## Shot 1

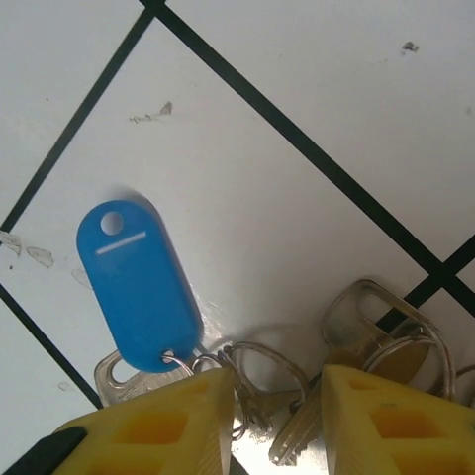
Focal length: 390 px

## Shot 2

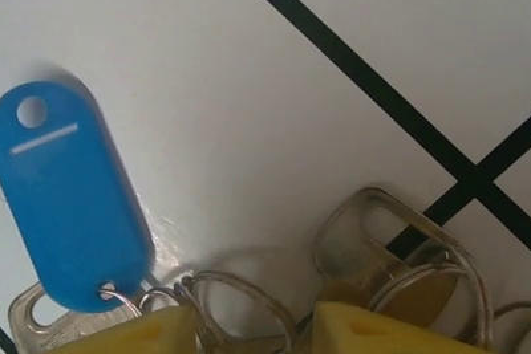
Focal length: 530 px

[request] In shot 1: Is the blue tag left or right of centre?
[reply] left
